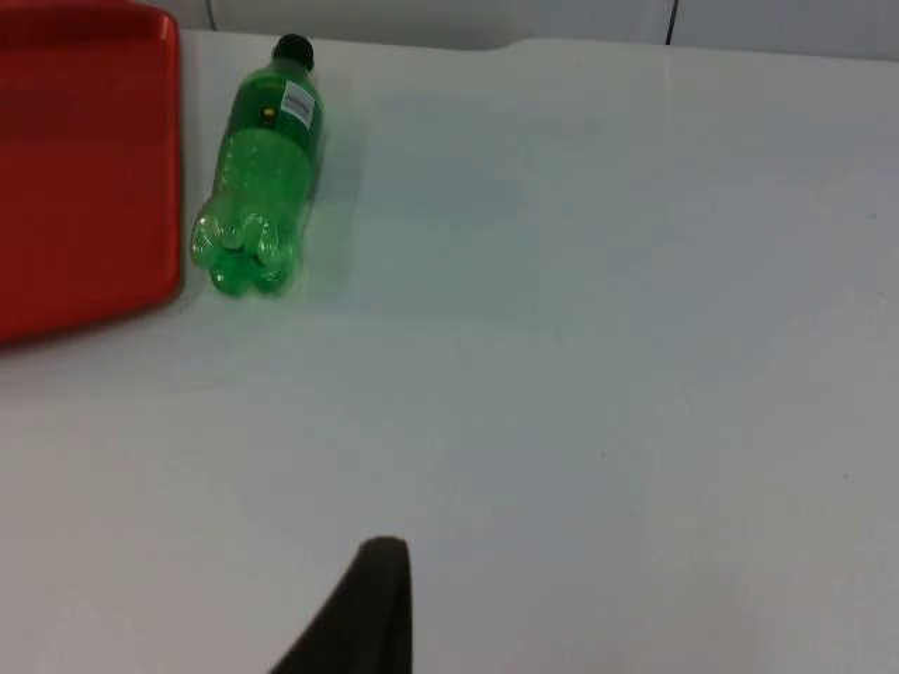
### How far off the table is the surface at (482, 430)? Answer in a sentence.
It's 0.0 cm up.

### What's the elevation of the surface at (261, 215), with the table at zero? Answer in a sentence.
It's 4.9 cm up.

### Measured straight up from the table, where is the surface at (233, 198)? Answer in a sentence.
Its height is 5.0 cm.

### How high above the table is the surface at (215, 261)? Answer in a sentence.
Its height is 3.0 cm.

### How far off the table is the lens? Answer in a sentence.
The camera is at 37.8 cm.

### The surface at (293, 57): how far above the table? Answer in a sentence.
It's 3.7 cm up.

